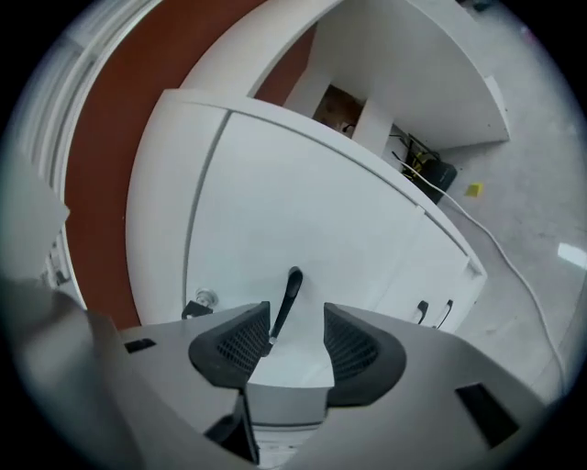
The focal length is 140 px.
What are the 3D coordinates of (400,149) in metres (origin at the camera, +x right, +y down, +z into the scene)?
(0.537, -0.443, 0.539)

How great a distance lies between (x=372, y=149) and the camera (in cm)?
48.8

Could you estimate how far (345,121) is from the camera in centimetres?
56.7

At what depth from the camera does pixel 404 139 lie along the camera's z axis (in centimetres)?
52.2

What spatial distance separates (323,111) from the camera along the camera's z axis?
0.544 metres

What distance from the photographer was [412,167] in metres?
0.569

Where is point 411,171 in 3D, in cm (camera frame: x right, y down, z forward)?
(60.9, -34.0, 56.3)

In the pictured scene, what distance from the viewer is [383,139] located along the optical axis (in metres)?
0.478

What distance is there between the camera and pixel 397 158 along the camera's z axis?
554mm

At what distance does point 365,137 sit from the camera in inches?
18.47

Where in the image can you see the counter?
(161, 211)
